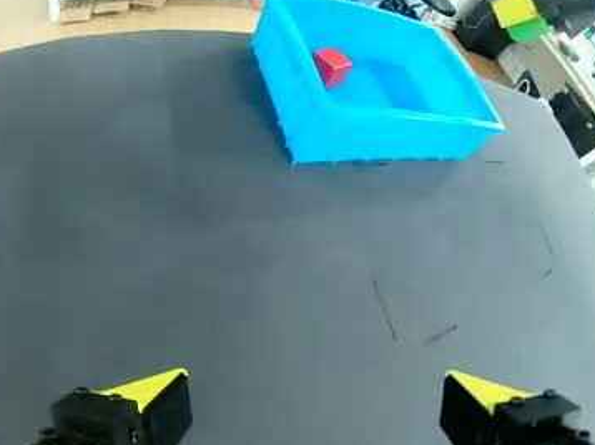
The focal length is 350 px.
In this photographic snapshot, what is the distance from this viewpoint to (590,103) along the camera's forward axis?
1.499 metres

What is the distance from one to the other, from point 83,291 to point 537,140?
0.685 m

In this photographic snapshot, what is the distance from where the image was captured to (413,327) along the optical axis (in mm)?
251

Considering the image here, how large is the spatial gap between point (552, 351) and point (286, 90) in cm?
39.0

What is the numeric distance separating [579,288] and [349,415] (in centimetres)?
41.0

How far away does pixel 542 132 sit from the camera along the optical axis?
21.73 inches

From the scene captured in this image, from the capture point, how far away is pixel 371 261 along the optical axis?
265 millimetres

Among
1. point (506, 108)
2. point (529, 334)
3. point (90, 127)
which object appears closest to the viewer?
point (90, 127)

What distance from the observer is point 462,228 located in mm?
320

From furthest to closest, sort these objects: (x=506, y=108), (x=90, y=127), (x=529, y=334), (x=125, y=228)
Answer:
(x=506, y=108)
(x=529, y=334)
(x=90, y=127)
(x=125, y=228)

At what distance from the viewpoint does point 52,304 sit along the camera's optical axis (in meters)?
0.172

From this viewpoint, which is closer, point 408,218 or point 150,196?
point 150,196

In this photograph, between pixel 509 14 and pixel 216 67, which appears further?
pixel 216 67

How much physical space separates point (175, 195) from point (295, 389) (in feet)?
0.502

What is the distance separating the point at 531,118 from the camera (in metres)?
0.551

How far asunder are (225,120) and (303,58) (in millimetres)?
83

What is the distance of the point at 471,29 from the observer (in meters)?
2.225

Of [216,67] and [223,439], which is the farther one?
[216,67]

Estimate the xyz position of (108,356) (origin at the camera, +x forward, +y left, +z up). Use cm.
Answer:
(17.3, 11.2, -7.6)

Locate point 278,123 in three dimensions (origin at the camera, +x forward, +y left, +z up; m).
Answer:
(0.292, 0.017, 0.085)

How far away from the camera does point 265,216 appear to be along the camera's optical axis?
0.251 metres

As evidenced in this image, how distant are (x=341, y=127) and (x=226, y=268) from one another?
126mm

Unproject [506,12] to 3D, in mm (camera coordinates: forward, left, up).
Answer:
(183, -144, 154)
